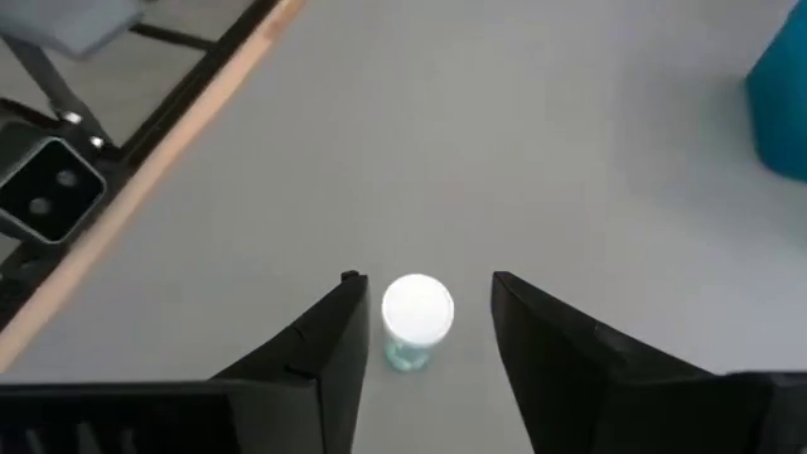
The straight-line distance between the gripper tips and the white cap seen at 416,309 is 6 cm.
